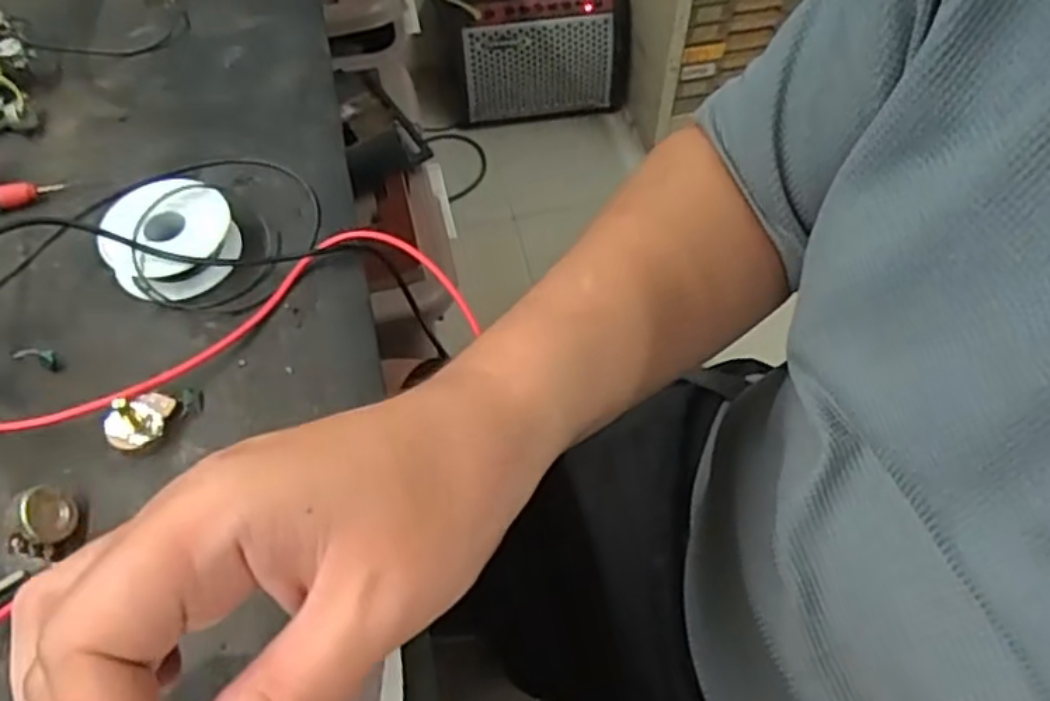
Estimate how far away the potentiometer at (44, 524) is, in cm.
32.5
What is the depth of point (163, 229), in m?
0.393
